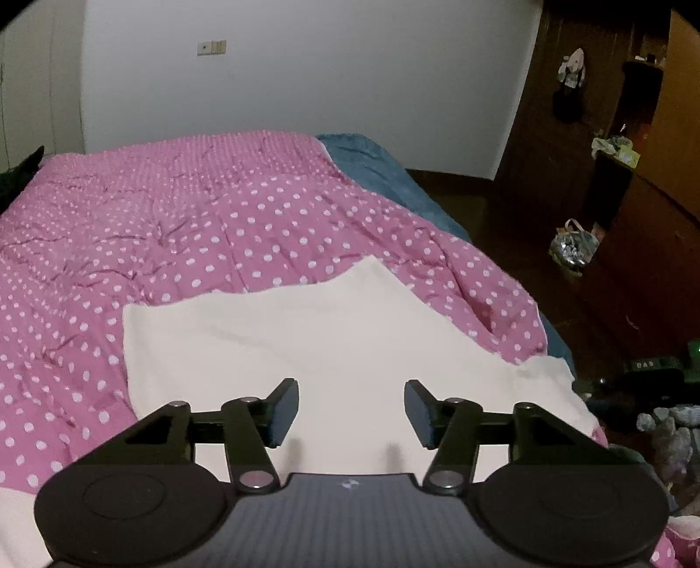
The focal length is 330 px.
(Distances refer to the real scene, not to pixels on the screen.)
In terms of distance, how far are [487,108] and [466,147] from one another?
16.21 inches

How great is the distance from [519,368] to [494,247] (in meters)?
1.94

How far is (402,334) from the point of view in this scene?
28.7 cm

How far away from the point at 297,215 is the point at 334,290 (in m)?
0.12

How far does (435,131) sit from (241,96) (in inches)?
57.28

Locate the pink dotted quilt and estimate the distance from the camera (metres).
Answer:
[175,227], 0.381 metres

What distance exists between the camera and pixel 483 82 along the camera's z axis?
6.444 feet

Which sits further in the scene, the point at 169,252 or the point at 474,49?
the point at 474,49

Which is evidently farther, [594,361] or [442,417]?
[594,361]

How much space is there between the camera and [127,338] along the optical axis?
22.2 cm

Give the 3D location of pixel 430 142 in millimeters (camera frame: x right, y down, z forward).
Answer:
(600, -1288, 2261)

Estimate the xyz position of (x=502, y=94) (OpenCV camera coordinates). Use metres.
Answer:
(1.236, -1.774, 2.072)

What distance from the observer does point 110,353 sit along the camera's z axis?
209 millimetres

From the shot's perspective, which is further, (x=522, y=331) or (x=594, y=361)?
(x=594, y=361)

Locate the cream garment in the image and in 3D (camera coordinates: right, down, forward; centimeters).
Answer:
[315, 345], at (-3.2, 3.2, 27.3)

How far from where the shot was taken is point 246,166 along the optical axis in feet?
2.29

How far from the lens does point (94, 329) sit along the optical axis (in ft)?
0.74

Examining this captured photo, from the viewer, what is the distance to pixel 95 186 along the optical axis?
56.5 centimetres

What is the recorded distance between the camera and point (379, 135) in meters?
2.10
